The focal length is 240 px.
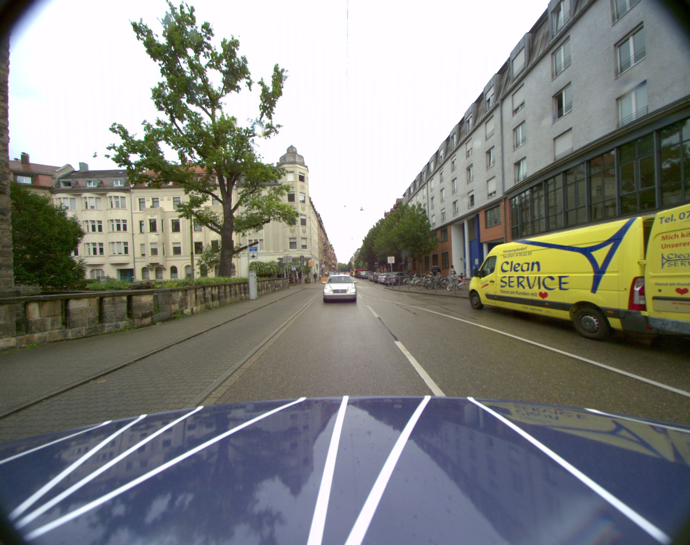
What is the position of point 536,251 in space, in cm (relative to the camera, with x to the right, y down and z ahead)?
(515, -63, 657)

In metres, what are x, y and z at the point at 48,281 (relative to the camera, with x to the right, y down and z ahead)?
(-12.35, 0.24, 10.05)

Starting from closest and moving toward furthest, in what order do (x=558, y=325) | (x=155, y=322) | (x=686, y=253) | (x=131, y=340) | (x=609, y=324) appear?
1. (x=686, y=253)
2. (x=609, y=324)
3. (x=558, y=325)
4. (x=131, y=340)
5. (x=155, y=322)

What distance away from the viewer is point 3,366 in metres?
4.53

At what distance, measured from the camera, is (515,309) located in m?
7.30

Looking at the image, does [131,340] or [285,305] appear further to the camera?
[285,305]

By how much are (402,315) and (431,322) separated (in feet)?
4.73

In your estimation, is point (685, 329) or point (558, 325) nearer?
point (685, 329)

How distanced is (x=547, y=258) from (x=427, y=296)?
9.81m

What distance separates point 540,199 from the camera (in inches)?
640

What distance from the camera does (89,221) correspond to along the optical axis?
37.2 meters

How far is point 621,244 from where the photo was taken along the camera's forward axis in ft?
15.1

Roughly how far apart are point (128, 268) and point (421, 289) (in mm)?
44586

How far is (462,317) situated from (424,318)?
4.28 ft

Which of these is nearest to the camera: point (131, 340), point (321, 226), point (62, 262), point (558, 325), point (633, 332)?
point (633, 332)

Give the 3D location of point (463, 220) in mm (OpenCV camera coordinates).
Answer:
(14007, -6501, 28969)

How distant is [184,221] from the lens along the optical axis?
37.9 metres

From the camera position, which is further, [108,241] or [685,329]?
[108,241]

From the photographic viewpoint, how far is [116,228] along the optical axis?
123 feet

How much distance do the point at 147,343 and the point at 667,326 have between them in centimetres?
1033

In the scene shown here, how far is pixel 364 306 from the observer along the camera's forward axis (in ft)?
38.0

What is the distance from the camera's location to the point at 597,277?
4.93 metres

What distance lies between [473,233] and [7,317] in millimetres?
32175
